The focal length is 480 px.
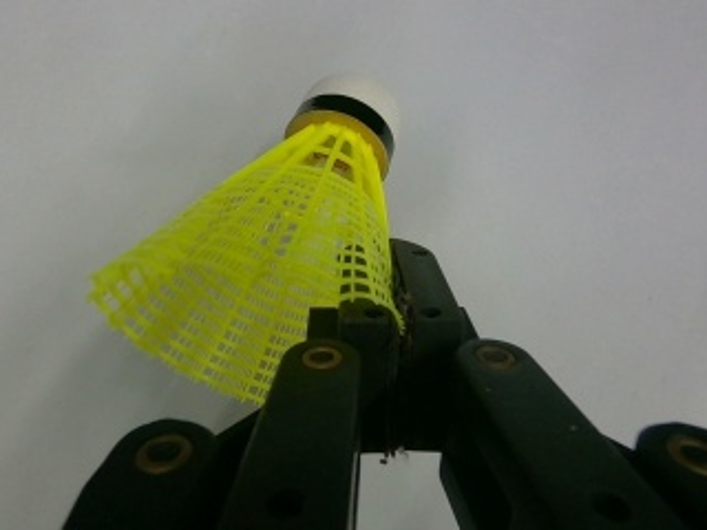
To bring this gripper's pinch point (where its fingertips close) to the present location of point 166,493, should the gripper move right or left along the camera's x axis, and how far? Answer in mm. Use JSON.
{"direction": "left", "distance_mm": 26}

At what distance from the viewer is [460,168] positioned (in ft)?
0.54

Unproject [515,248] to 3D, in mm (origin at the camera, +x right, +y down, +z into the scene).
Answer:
(53, -5, 160)

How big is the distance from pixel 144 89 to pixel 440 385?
14.4cm

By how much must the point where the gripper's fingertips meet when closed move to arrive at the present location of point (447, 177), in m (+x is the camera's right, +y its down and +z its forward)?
(0.026, -0.037, 0.050)

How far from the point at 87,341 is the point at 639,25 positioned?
0.23 metres

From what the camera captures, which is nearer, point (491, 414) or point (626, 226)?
point (491, 414)

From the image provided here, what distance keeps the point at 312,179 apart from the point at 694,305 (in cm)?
13.8

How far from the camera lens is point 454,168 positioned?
165 millimetres

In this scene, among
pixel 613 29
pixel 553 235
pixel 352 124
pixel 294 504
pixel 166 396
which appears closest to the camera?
pixel 294 504

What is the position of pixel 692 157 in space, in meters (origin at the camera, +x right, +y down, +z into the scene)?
(0.120, -0.038, 0.173)

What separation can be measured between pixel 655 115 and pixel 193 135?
0.538 ft

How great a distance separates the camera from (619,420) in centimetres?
15.0

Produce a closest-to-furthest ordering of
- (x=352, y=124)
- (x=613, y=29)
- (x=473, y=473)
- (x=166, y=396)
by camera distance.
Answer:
(x=473, y=473) < (x=352, y=124) < (x=166, y=396) < (x=613, y=29)

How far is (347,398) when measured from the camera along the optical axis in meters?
0.07

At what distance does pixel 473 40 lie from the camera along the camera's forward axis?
0.18 meters

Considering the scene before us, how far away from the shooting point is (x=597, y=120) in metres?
0.17

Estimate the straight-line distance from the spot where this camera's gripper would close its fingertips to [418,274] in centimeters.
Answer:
1.7

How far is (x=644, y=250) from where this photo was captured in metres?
0.16

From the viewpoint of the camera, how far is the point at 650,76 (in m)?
0.18

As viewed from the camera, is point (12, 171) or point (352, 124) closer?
point (352, 124)

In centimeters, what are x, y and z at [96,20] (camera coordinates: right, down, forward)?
(-9.2, -8.8, 16.8)

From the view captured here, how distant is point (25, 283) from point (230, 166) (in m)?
0.07

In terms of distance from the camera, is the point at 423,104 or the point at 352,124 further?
the point at 423,104

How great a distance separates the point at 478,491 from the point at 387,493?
0.253 ft

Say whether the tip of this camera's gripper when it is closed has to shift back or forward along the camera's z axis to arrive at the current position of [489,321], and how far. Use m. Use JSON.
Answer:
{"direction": "forward", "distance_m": 0.040}

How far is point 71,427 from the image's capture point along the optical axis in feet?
0.45
